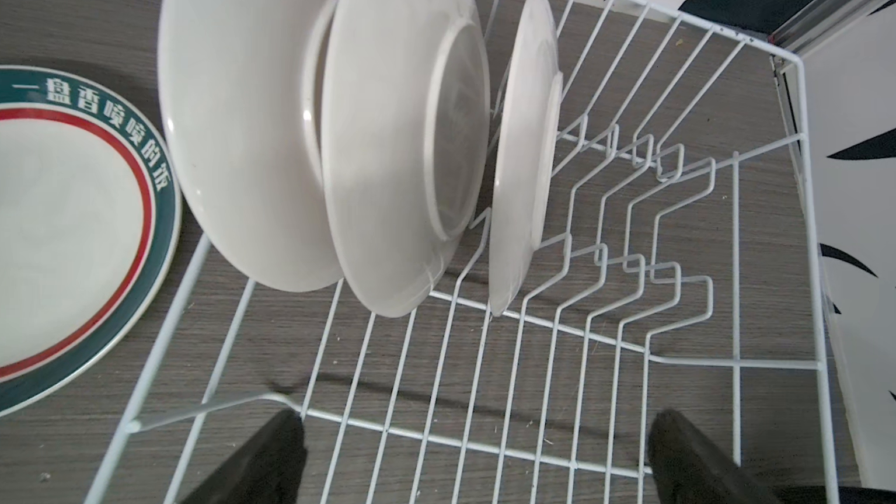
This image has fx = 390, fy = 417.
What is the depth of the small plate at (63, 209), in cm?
23.3
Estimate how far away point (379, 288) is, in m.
0.179
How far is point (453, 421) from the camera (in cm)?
26.8
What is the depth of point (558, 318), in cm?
30.1
